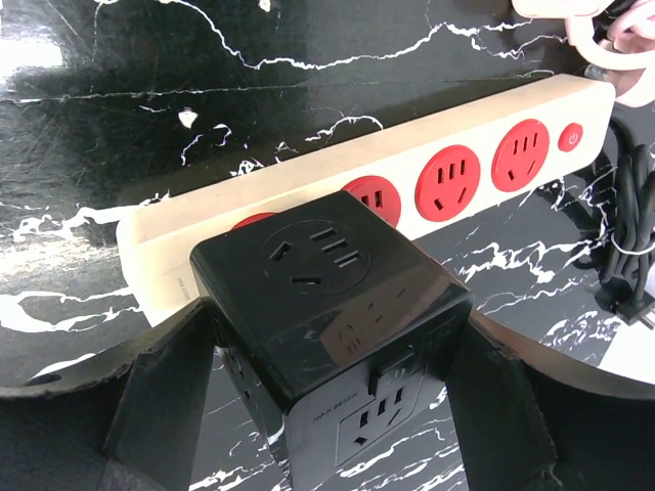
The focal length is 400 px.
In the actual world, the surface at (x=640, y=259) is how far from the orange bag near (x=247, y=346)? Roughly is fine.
Not found.
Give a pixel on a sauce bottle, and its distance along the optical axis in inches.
Not in view.
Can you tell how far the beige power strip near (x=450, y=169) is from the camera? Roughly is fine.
7 in.
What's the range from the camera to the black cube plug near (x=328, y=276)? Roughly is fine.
4 in.
